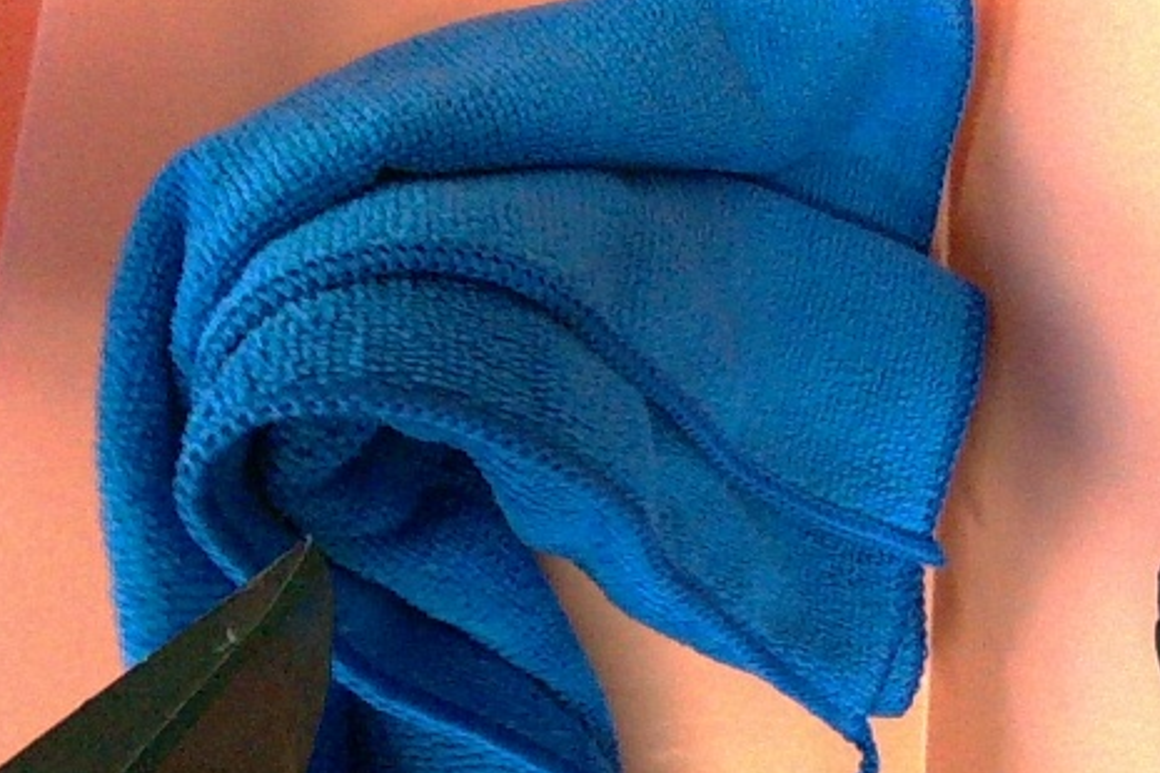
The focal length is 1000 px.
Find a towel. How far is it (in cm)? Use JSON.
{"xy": [572, 280], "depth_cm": 17.0}
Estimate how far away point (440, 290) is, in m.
0.156
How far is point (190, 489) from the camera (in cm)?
14.7
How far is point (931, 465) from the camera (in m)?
0.219
